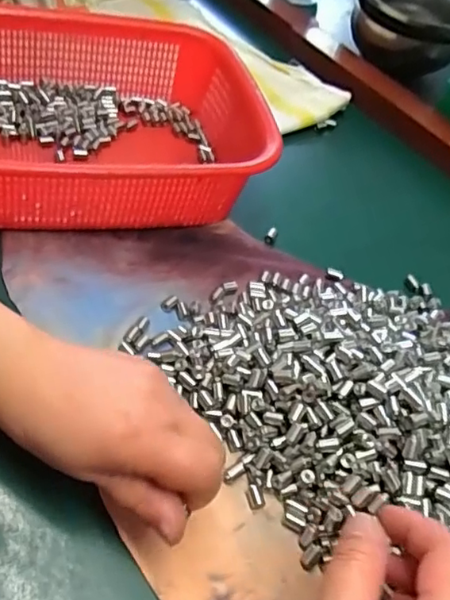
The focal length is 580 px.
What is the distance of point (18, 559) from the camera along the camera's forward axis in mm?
264

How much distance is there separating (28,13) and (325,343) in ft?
1.197

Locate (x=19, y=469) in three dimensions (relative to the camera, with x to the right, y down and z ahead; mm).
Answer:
(-110, 91, 293)

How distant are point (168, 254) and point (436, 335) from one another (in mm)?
196

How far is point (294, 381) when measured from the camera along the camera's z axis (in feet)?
1.129

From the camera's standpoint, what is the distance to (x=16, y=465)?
29.3 centimetres

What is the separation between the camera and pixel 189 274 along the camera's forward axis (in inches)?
16.53

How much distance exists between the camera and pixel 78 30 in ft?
1.616

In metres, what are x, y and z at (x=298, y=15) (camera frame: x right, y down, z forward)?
(0.091, -0.374, 0.799)

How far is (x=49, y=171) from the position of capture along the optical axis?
349 mm

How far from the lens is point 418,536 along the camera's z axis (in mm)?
244

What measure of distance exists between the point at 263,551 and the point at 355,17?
0.610m

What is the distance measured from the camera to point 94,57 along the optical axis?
1.679 feet

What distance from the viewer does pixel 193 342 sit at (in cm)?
36.8

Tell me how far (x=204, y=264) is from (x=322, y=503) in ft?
0.622

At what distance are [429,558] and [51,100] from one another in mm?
444

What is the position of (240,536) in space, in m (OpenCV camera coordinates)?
(0.007, 0.126, 0.305)
